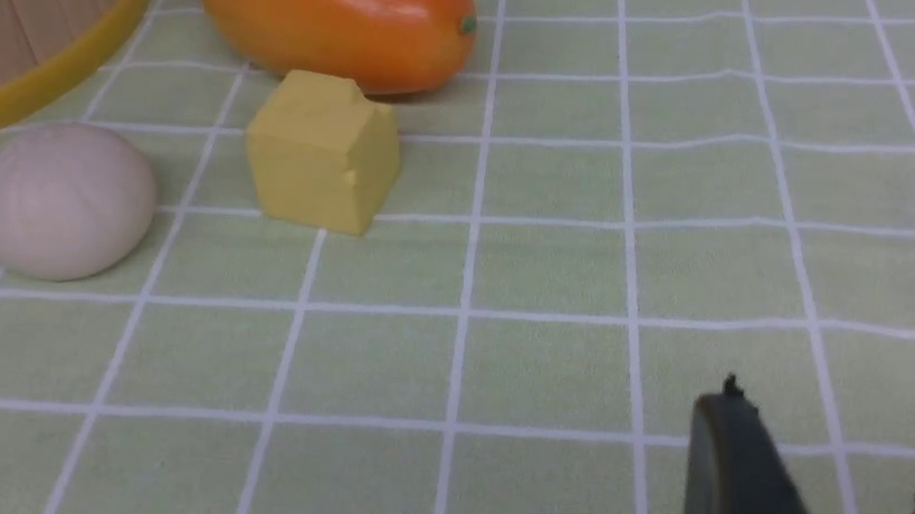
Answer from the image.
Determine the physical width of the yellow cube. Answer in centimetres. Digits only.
5.2
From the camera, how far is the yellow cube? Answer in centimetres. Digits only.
30.2
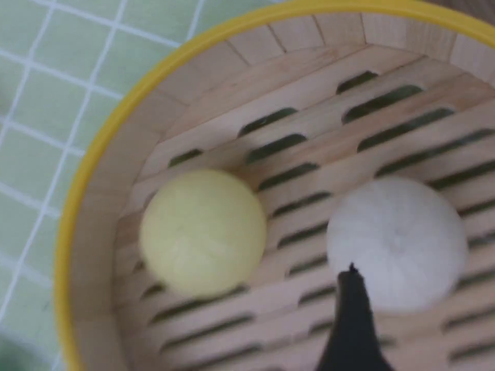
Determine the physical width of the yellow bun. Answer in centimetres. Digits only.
5.2
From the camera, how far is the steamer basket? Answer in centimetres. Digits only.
20.7
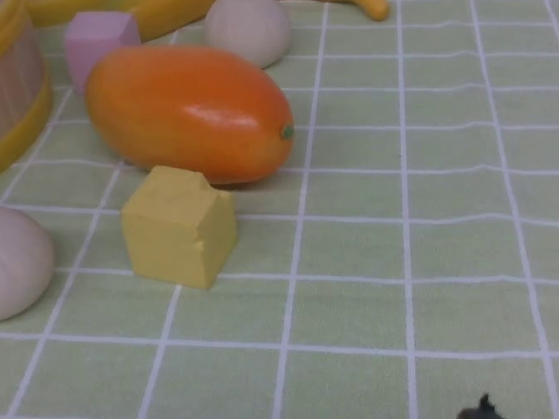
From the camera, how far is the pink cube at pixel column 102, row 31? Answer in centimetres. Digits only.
42.2
